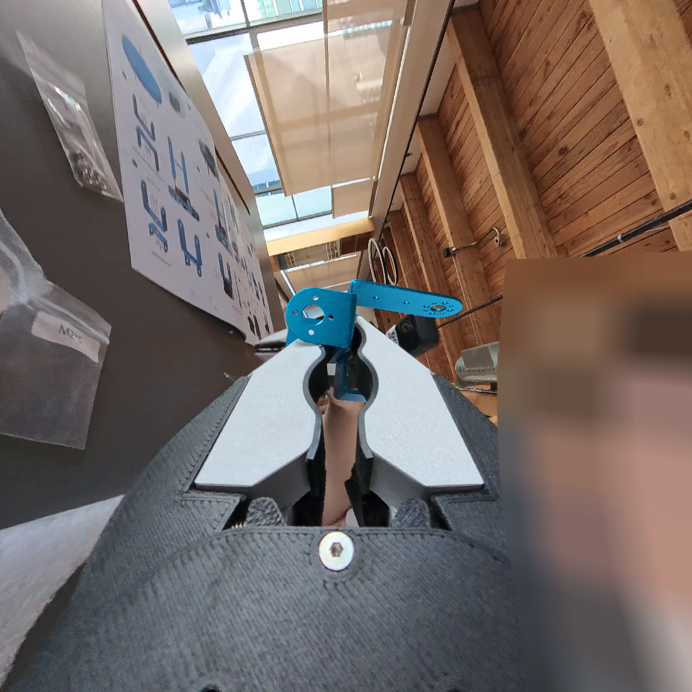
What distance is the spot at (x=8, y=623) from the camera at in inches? 2.9
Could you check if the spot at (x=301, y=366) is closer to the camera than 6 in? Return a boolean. true
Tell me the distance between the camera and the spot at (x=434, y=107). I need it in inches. 159.5
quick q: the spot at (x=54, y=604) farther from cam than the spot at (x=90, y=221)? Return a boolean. false
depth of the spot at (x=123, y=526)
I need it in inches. 2.3
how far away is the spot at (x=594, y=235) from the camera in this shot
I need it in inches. 92.9
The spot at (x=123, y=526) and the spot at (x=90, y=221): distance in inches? 6.7
